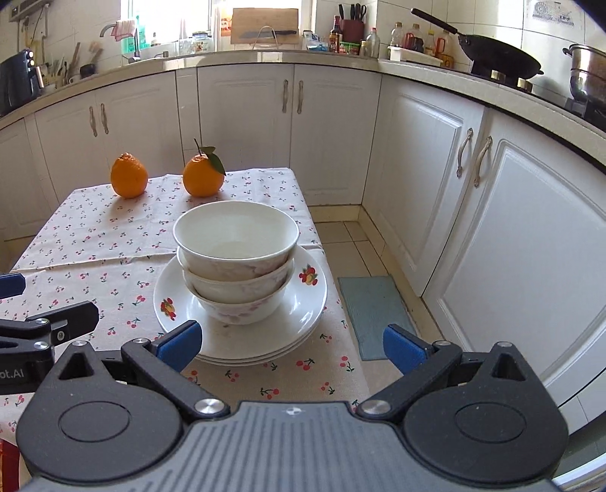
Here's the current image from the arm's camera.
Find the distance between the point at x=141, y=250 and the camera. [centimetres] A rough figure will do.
approximately 39 centimetres
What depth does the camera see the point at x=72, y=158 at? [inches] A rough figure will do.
approximately 38 inches
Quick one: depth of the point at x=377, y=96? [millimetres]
approximately 1041 millimetres
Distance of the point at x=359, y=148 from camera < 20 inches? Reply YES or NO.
NO
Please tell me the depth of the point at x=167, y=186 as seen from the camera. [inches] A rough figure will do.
approximately 22 inches
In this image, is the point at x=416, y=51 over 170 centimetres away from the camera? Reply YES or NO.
NO
